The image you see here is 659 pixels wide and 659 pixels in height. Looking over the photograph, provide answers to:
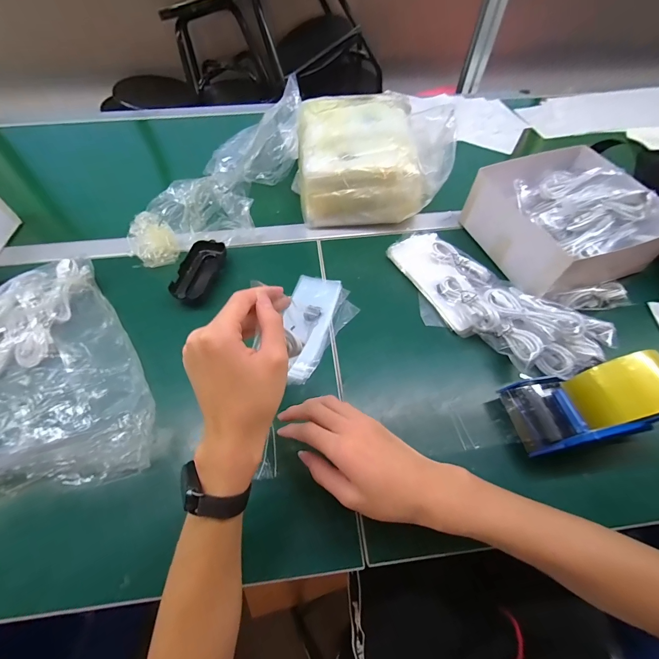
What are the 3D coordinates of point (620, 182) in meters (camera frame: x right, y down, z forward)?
(0.424, -0.214, 0.475)

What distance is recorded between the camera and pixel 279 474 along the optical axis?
35.2cm

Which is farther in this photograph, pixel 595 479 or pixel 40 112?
pixel 40 112

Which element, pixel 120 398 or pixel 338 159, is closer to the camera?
pixel 120 398

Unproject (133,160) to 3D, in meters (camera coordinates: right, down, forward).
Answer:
(-1.224, -1.054, 2.038)

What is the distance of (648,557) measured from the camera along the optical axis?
26.5 cm

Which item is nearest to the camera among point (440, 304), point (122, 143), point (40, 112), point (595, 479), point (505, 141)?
point (595, 479)

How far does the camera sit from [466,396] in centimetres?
40.0

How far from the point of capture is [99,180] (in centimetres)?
202.5

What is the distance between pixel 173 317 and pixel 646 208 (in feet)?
2.216

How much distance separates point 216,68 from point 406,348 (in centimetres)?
143.9

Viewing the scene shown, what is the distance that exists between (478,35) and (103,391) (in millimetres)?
1032

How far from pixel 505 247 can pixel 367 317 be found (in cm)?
23.6

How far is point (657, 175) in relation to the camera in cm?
59.8

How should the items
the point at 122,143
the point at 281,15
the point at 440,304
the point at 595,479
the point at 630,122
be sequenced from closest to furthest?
the point at 595,479 < the point at 440,304 < the point at 630,122 < the point at 281,15 < the point at 122,143

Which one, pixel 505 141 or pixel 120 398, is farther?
pixel 505 141

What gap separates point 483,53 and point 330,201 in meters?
0.628

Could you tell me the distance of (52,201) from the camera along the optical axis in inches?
78.75

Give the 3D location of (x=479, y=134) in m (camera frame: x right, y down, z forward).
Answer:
(0.336, -0.438, 0.731)

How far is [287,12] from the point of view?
125.5 centimetres

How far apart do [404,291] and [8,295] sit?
1.655 feet

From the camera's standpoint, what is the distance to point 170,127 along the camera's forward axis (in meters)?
1.615

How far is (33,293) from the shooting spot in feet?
1.352
